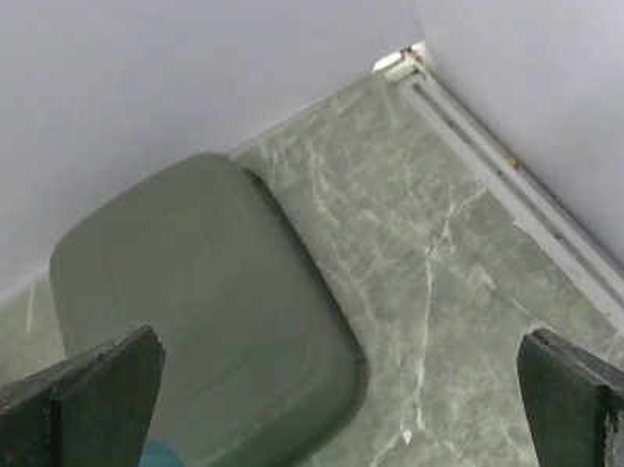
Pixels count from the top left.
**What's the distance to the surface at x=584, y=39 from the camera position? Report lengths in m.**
0.425 m

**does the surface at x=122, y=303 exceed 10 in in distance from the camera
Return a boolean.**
true

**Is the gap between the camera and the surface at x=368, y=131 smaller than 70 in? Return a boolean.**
true

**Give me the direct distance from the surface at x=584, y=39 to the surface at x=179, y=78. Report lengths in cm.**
39.5 cm

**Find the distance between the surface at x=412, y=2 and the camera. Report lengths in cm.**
69.7 cm

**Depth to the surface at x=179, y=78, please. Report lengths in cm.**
64.8 cm

